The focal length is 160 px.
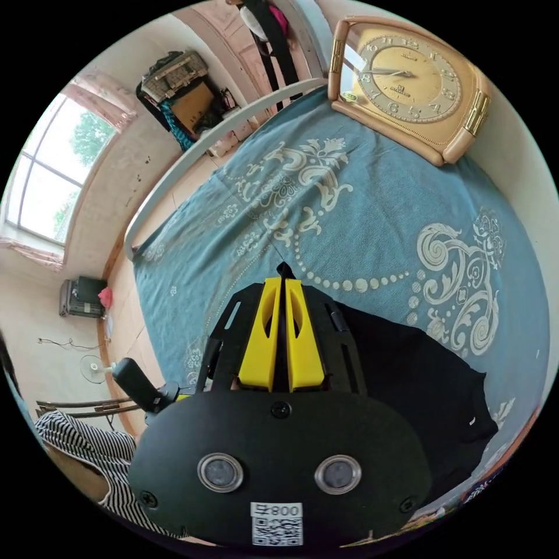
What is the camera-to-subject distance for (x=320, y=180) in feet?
0.984

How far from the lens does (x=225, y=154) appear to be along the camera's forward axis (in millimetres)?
1371

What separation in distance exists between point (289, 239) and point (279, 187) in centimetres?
13.2

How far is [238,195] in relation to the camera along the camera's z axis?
367 millimetres

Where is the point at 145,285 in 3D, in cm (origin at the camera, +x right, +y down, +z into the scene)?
(-46.6, 0.8, 44.5)

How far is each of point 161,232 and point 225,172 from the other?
0.310m

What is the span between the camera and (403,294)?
0.223 metres

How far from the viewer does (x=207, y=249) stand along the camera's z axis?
1.220 feet

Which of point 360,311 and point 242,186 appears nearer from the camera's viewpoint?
point 360,311

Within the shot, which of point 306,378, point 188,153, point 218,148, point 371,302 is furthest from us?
point 218,148

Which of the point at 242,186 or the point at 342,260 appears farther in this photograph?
the point at 242,186

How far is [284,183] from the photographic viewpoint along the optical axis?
0.327m

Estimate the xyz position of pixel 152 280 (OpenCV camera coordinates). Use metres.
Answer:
(-0.421, -0.010, 0.435)

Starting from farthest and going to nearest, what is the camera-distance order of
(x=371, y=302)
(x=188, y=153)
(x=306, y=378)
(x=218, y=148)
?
(x=218, y=148) → (x=188, y=153) → (x=371, y=302) → (x=306, y=378)

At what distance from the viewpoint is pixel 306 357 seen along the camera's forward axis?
0.221 feet

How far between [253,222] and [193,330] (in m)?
0.288

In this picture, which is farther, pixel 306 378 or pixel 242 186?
pixel 242 186

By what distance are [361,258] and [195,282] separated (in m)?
0.370

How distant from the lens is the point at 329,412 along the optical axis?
43mm

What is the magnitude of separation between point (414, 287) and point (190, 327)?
0.473m

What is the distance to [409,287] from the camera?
0.723 ft

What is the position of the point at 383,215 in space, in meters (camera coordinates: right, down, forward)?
(0.185, -0.124, 0.250)

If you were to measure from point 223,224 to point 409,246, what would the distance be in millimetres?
395
